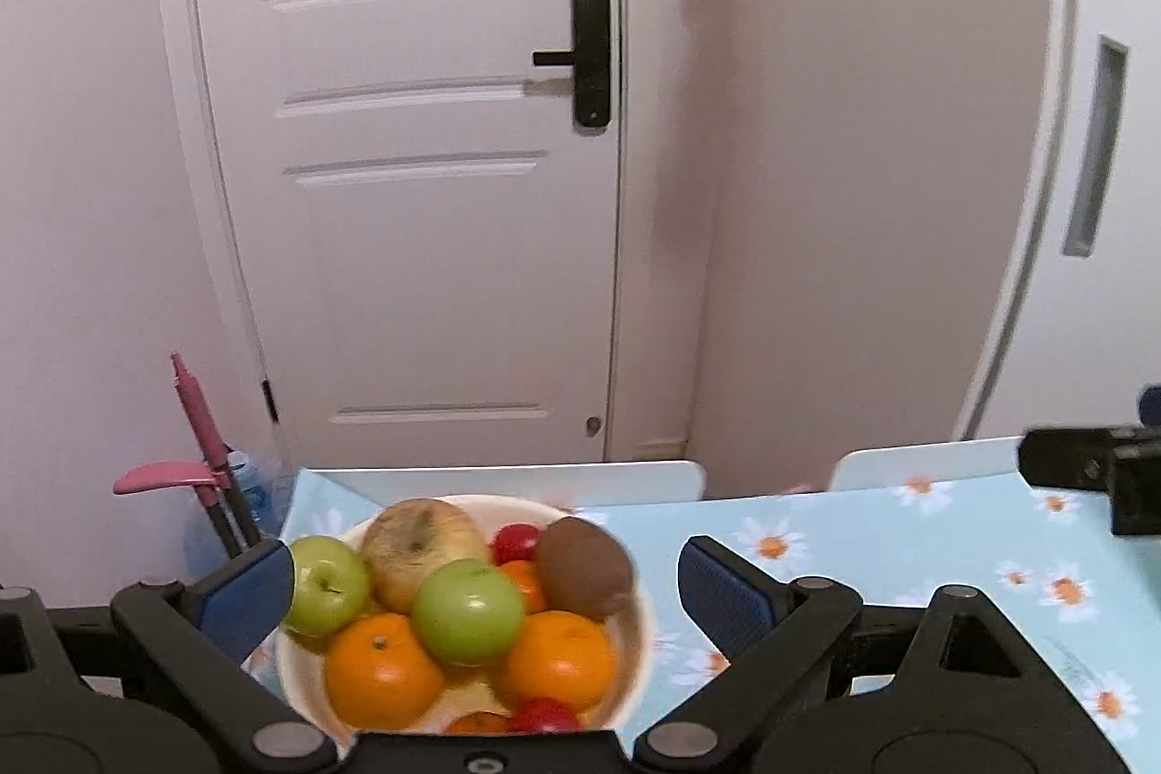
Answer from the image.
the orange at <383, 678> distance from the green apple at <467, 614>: 5.3 centimeters.
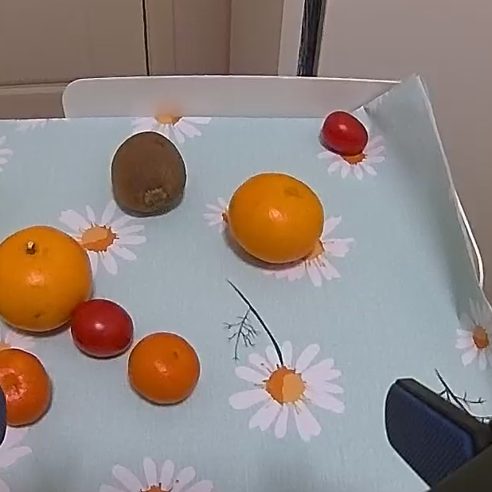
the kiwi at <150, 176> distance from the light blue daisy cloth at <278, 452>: 18.9 centimeters.
